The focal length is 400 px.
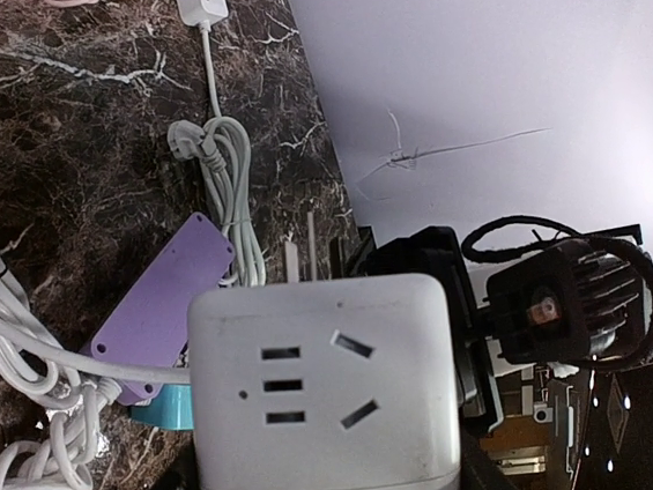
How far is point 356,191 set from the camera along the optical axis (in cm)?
80.2

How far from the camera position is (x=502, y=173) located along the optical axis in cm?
69.8

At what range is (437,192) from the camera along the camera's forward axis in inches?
29.72

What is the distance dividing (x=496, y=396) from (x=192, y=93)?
0.366 m

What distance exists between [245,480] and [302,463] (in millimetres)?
12

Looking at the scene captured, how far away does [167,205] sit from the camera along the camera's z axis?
1.032 ft

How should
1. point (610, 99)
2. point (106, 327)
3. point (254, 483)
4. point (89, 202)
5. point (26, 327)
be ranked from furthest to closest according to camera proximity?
point (610, 99), point (89, 202), point (106, 327), point (26, 327), point (254, 483)

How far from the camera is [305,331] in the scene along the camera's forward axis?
0.253ft

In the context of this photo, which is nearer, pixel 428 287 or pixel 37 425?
pixel 428 287

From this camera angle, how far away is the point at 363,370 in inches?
2.95

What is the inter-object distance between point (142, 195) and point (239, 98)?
20.4 cm

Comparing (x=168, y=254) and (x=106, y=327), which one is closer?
(x=106, y=327)

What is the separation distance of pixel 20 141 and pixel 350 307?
242mm

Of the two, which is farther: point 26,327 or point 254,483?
point 26,327

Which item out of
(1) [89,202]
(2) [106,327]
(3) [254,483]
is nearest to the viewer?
(3) [254,483]

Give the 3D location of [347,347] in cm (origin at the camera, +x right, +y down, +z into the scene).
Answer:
(0.4, 2.0, 7.6)

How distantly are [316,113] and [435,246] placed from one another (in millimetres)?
524

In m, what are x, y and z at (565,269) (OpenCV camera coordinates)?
(0.070, 0.007, 0.101)

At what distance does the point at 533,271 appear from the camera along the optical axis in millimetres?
116

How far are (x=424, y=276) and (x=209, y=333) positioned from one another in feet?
0.154

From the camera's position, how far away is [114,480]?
21.5 cm

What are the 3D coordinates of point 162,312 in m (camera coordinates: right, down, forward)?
(-0.104, 0.043, 0.234)

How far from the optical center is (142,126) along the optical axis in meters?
0.298
